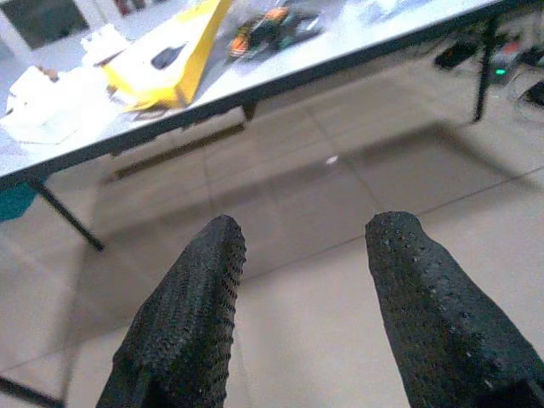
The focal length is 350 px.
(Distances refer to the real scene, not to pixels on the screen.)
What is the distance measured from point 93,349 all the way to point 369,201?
0.889 meters

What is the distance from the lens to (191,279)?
0.069m

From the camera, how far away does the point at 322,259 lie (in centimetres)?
95.8

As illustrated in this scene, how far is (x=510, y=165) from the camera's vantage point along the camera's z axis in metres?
1.015

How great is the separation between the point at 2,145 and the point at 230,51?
317mm

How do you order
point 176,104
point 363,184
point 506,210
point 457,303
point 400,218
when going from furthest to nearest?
point 363,184 > point 506,210 > point 176,104 > point 400,218 > point 457,303

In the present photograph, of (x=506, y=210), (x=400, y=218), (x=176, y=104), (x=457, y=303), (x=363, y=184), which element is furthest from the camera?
(x=363, y=184)

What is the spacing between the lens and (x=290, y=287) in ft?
3.033

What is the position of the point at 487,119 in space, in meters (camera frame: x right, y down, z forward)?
(0.721, -0.287, 1.167)

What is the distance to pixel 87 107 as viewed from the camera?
0.444 meters

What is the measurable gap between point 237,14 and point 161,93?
0.533 ft

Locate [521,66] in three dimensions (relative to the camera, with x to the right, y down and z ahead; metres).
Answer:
(0.922, -0.513, 1.287)

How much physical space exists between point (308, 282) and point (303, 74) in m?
0.637

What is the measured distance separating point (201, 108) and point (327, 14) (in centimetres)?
23.5

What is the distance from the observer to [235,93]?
1.306 ft

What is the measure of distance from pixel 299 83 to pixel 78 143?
270mm

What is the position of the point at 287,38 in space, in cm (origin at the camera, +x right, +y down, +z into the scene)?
(1.6, -20.9, 43.6)

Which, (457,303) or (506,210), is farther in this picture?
(506,210)

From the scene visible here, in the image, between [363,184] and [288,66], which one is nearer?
[288,66]

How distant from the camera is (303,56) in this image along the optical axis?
0.416 m

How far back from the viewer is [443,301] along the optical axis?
62mm

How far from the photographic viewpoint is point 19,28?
3.673 ft

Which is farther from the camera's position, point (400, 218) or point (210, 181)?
point (210, 181)
